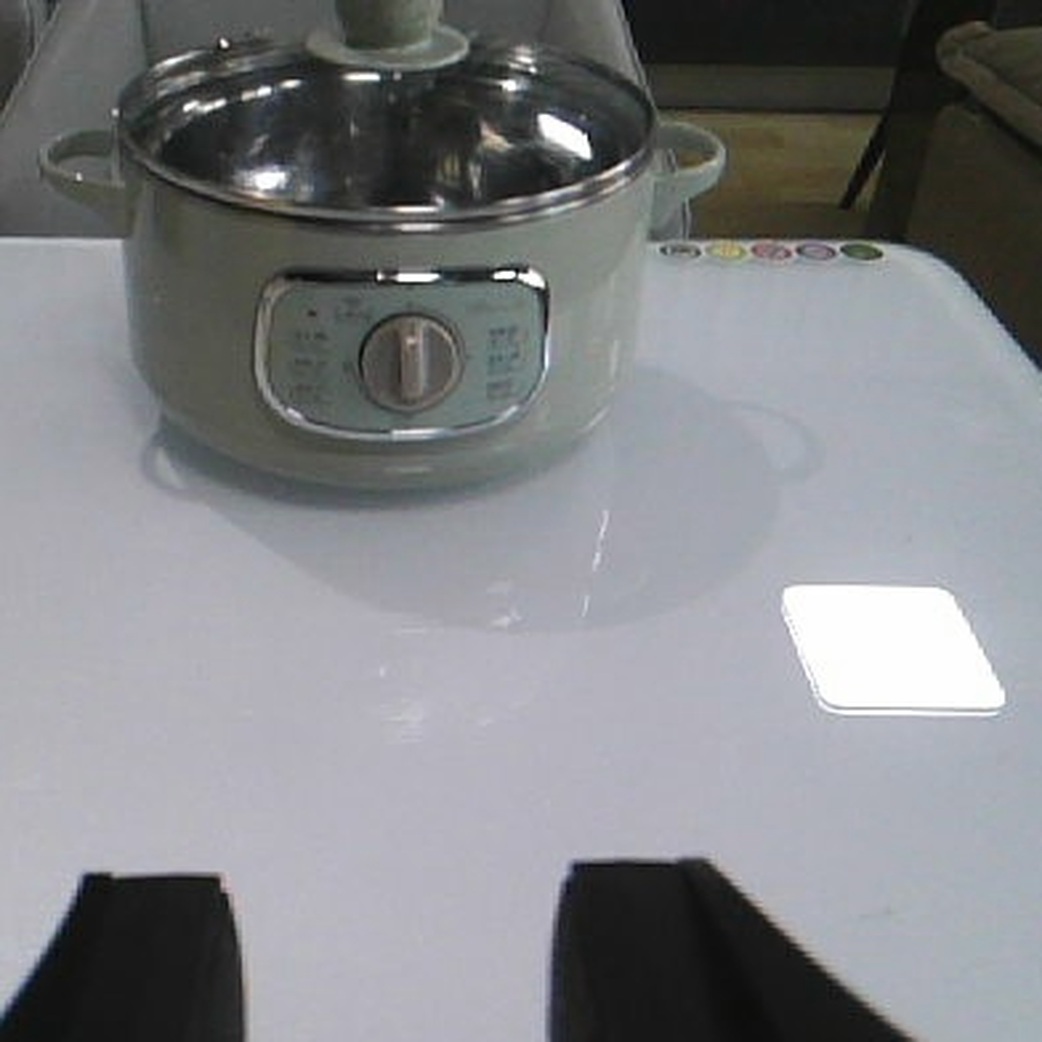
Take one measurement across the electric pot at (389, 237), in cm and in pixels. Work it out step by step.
Actual span ≈ 26.4 cm
Edges: (45, 176), (633, 311)
Span in pixels = √((633 − 45)² + (311 − 176)²) = 603 px
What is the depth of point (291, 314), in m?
0.518
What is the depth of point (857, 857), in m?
0.440
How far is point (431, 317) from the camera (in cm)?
51.3
